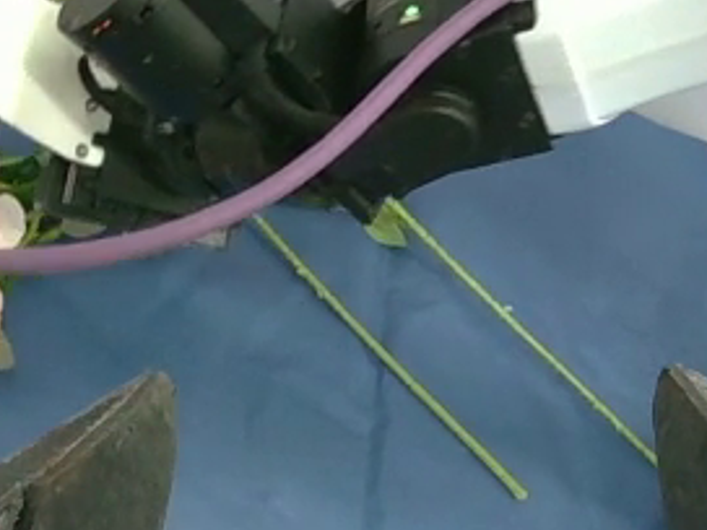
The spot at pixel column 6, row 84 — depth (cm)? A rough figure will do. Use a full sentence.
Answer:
Measured from the camera, the spot at pixel column 6, row 84 is 40 cm away.
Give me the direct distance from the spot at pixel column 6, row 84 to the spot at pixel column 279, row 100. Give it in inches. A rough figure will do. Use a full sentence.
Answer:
A string stretched from the spot at pixel column 6, row 84 to the spot at pixel column 279, row 100 would measure 4 in.
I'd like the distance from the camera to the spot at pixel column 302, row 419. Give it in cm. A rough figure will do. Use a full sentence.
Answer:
The distance between the lens and the spot at pixel column 302, row 419 is 55 cm.
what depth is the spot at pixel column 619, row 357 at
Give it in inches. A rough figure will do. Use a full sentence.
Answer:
The spot at pixel column 619, row 357 is at a depth of 26 in.
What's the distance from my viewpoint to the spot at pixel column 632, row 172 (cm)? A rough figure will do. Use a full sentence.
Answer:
The spot at pixel column 632, row 172 lies at roughly 76 cm from the camera.
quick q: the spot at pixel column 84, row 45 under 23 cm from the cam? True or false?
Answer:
false
